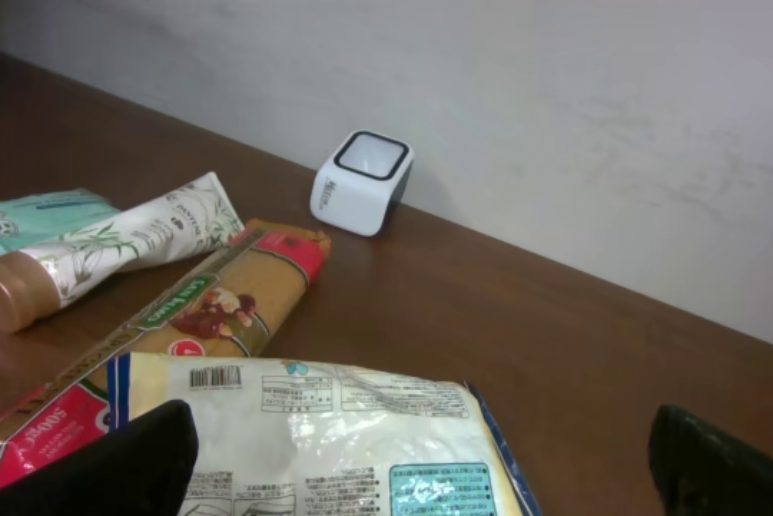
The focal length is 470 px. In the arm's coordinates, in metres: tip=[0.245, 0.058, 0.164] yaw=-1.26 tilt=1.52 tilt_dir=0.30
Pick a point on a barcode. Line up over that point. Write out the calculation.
Barcode: at (222, 374)
Where the gripper would land: below the image
Offset right in the image ~ -0.081 m
Offset up in the image ~ 0.124 m
Image right, in the arm's axes = (cos(yaw), sin(yaw)) = (cos(-1.26), sin(-1.26)) = (0.306, -0.952)
Image up, in the arm's axes = (-sin(yaw), cos(yaw)) = (0.952, 0.306)
Move = offset right * image right + offset up * image up = -0.081 * (0.306, -0.952) + 0.124 * (0.952, 0.306) = (0.093, 0.115) m
New position = tip + move = (0.245, 0.058) + (0.093, 0.115) = (0.338, 0.173) m
Length of the move = sqrt(0.093**2 + 0.115**2) = 0.148 m
Lined up before the move (within 0.02 m)? 0.148 >= 0.02, so no
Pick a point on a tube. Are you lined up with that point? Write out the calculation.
Tube: at (26, 284)
Where the gripper would land: below the image
Offset right in the image ~ -0.227 m
Offset up in the image ~ 0.182 m
Image right, in the arm's axes = (cos(yaw), sin(yaw)) = (cos(-1.26), sin(-1.26)) = (0.306, -0.952)
Image up, in the arm's axes = (-sin(yaw), cos(yaw)) = (0.952, 0.306)
Move = offset right * image right + offset up * image up = -0.227 * (0.306, -0.952) + 0.182 * (0.952, 0.306) = (0.104, 0.272) m
New position = tip + move = (0.245, 0.058) + (0.104, 0.272) = (0.349, 0.330) m
Length of the move = sqrt(0.104**2 + 0.272**2) = 0.291 m
Lined up (within 0.02 m)? 0.291 >= 0.02, so no
